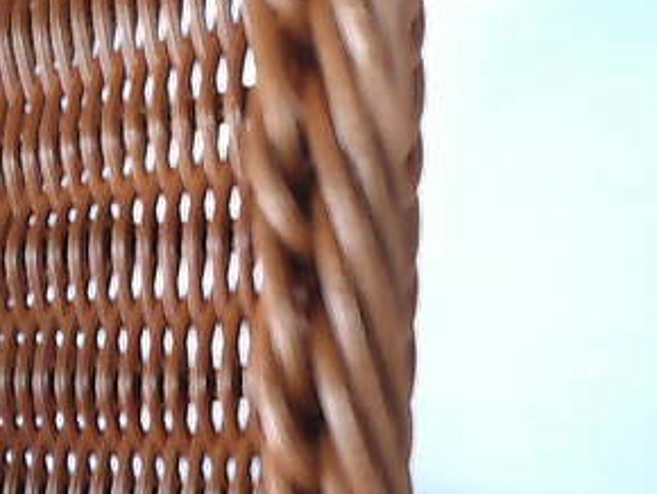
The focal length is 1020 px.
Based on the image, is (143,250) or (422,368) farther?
(422,368)

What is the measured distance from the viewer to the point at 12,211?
0.20 metres

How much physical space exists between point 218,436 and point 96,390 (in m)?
0.03

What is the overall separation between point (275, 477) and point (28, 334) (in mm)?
119

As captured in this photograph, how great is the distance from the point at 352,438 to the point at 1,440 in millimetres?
130

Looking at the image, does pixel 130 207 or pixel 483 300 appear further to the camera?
pixel 483 300

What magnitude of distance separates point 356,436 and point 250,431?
81 mm

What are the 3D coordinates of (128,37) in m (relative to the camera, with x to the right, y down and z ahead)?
(-0.037, -0.039, 0.195)

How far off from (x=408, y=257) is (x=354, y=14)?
2.2cm

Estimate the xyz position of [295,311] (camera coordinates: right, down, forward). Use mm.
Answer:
(-3, 6, 93)

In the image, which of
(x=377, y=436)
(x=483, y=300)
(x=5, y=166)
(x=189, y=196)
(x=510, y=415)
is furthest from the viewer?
(x=483, y=300)

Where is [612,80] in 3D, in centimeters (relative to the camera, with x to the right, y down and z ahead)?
(8.9, -5.2, 32.8)

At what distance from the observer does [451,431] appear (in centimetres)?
30.7

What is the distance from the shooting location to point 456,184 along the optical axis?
1.134ft

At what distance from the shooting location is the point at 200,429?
174 millimetres

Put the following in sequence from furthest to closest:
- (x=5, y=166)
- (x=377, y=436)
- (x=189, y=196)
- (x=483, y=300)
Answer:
1. (x=483, y=300)
2. (x=5, y=166)
3. (x=189, y=196)
4. (x=377, y=436)

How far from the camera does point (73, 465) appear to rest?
7.41 inches

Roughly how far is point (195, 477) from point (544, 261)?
170 millimetres

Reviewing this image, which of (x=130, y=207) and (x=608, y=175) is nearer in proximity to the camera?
(x=130, y=207)

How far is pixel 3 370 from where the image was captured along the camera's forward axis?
201mm

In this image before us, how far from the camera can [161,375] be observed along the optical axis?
7.10 inches

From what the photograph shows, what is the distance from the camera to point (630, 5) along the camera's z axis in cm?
33.6

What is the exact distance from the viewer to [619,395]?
282 mm
